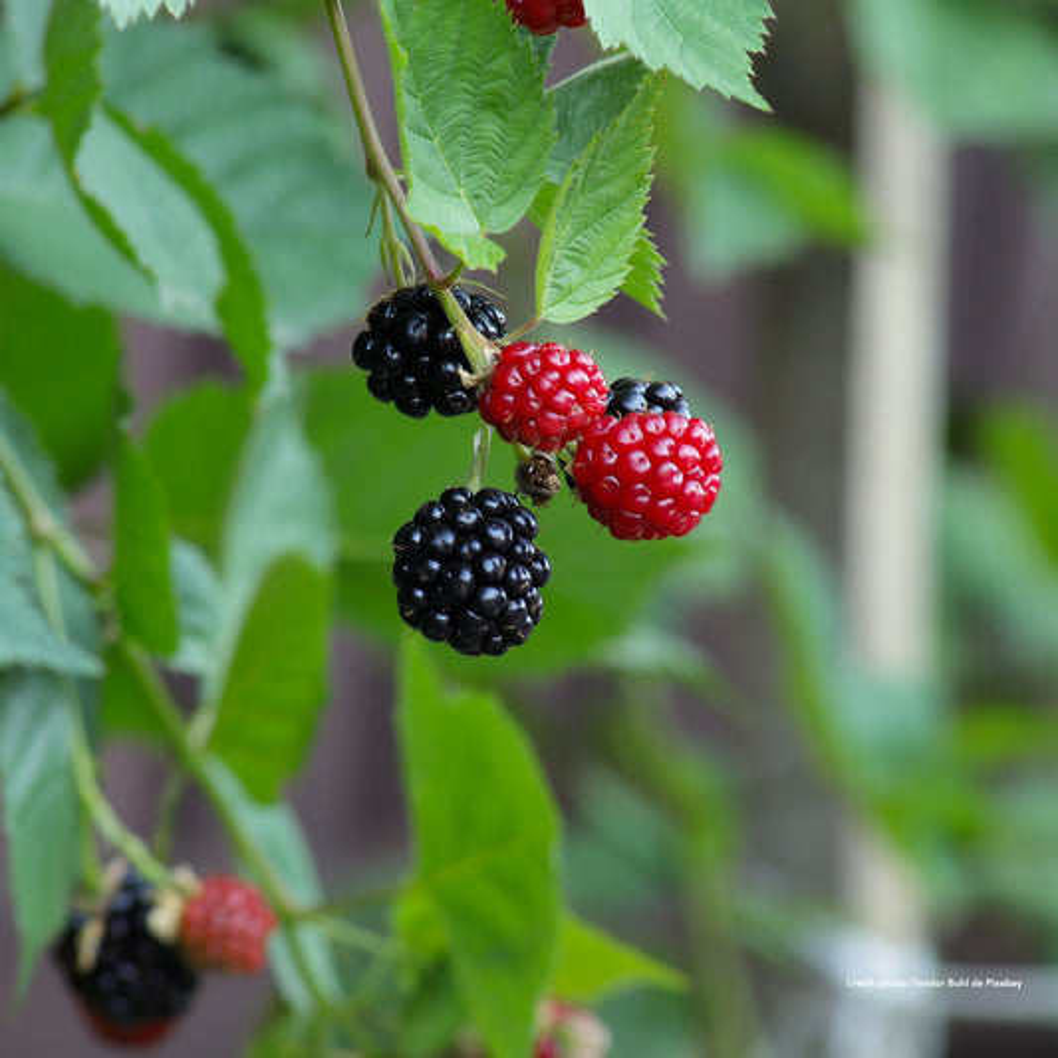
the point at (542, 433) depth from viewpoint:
30 cm.
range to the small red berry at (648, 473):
30 cm.
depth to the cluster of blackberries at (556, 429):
30 cm.
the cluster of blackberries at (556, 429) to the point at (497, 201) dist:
3 cm.
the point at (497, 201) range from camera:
30 cm.
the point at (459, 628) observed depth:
31 cm.
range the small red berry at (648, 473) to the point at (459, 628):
3 cm.
